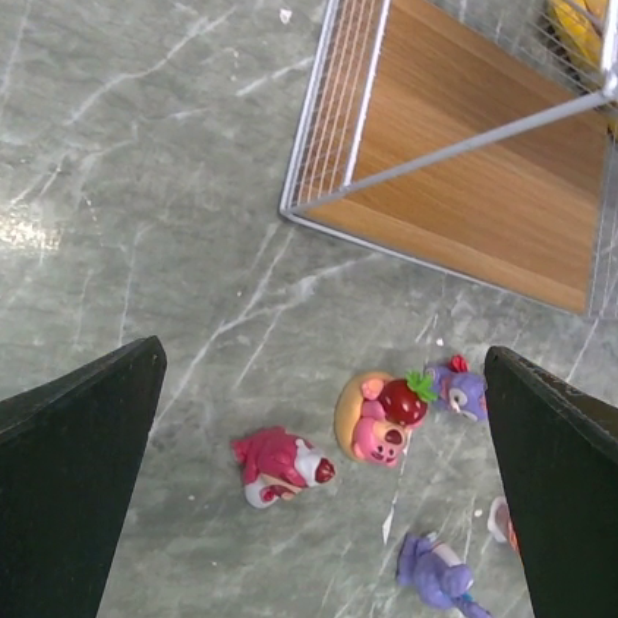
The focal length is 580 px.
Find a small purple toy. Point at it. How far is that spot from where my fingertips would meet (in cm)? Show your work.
Where the fingertips would meet: pixel (320, 353), depth ≈ 14.9 cm
Small purple toy: pixel (460, 390), depth ≈ 39.6 cm
Forward = object depth − fingertip depth = 39.6 − 14.9 = 24.7 cm
Right of the fingertips ≈ 8.7 cm
Down from the fingertips ≈ 5.5 cm
Total distance = √(forward² + right² + down²) = √(24.7² + 8.7² + 5.5²) = 26.8 cm
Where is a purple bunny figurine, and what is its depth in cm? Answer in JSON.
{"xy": [428, 566], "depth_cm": 37.9}
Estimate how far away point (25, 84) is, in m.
0.304
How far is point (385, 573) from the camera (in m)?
0.410
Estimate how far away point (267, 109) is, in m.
0.375
